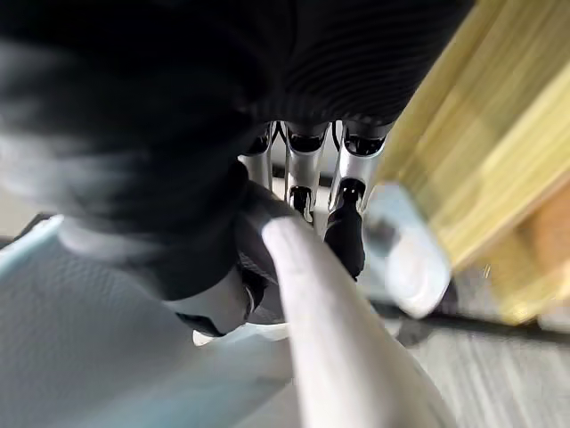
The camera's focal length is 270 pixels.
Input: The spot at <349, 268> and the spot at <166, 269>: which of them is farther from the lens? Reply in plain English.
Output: The spot at <349, 268> is further away.
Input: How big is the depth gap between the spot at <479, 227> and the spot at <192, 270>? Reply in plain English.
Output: The spot at <479, 227> is 20.6 centimeters farther back.
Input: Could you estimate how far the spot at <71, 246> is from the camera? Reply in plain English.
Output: Roughly 6.0 centimeters from the viewpoint.
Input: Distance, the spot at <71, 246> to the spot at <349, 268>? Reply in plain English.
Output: 9.2 centimeters or so.
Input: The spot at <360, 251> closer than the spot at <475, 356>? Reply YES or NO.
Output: YES
